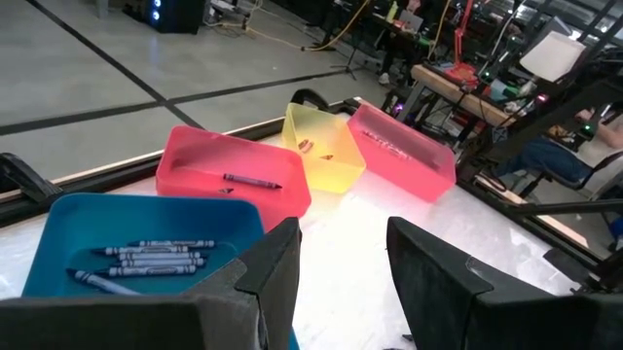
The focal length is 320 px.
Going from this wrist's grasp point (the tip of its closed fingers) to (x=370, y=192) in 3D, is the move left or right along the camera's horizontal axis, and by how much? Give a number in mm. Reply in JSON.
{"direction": "right", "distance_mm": 99}

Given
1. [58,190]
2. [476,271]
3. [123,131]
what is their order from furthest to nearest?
[123,131]
[58,190]
[476,271]

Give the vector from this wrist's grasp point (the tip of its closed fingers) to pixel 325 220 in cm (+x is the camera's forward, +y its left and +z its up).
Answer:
(39.1, -0.8, -4.9)

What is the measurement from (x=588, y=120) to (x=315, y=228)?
52.3 centimetres

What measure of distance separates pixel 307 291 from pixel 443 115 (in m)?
2.724

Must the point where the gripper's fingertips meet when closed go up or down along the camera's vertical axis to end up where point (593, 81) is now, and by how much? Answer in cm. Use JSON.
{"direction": "up", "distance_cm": 18.1}

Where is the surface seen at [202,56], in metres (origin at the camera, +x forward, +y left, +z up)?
(2.618, 0.930, 1.009)

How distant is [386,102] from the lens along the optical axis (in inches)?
102.63

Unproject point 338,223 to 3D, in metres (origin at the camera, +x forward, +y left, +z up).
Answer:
(0.506, -0.038, -0.073)

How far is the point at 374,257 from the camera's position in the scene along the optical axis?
0.476 m

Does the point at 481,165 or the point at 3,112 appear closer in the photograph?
the point at 481,165

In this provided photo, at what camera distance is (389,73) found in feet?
11.819

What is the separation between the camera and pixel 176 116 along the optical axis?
6.137 feet

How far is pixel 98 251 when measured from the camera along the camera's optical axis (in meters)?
0.315

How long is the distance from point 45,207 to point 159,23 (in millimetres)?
2758

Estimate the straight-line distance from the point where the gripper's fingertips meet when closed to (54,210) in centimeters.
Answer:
28.1

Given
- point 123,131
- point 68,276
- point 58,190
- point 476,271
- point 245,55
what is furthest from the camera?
point 245,55

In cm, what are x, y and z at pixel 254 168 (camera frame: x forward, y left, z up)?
(48.8, 9.2, 1.4)

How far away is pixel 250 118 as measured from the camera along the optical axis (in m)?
2.133

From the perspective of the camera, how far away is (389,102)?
2591 millimetres

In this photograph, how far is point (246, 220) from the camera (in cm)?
36.7

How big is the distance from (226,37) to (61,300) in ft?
11.747

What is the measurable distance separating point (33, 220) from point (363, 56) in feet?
12.354

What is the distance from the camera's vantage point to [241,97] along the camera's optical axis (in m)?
2.310

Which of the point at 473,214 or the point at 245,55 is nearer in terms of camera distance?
the point at 473,214

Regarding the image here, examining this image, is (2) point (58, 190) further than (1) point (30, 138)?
No

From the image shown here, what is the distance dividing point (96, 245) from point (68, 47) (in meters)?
2.346
